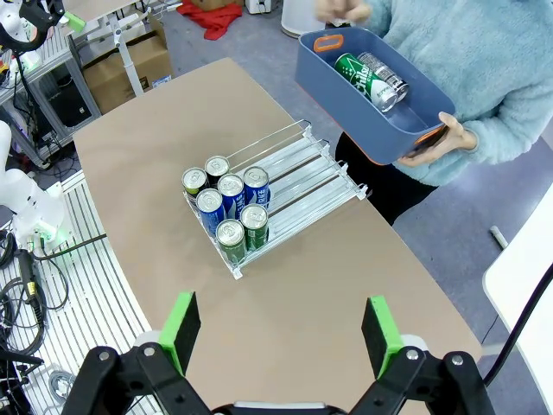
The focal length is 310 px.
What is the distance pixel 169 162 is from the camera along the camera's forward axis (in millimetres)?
787

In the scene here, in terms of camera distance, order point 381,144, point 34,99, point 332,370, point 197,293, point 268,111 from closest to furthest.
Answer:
point 381,144 → point 332,370 → point 197,293 → point 268,111 → point 34,99

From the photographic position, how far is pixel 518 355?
1.350 m

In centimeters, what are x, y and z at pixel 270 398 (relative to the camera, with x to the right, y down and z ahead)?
(-1.1, 37.2, 55.7)

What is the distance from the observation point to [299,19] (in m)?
2.211

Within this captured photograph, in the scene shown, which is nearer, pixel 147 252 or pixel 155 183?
pixel 147 252

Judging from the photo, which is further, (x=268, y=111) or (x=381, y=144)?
(x=268, y=111)

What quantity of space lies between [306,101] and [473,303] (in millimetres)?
1733

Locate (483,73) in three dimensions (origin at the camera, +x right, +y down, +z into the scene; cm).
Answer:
(38.2, -25.9, 43.7)

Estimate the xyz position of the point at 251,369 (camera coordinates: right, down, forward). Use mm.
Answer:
(-48, 316, 582)

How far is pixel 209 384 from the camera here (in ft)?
1.851

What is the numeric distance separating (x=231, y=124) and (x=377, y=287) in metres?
0.577

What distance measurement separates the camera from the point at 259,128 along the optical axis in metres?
0.843

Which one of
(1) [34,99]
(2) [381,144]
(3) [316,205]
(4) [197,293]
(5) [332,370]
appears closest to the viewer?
(2) [381,144]

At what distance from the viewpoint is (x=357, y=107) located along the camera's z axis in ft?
1.571

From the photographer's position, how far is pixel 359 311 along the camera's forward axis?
63.9cm

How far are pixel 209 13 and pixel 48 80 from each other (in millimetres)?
1602

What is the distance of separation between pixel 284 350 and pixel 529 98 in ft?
2.288

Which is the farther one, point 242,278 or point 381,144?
point 242,278

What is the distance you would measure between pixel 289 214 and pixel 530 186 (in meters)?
2.374

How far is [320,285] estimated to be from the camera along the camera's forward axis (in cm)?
66.2

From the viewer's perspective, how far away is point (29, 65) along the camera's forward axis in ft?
3.775

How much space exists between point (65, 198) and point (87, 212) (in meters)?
0.122
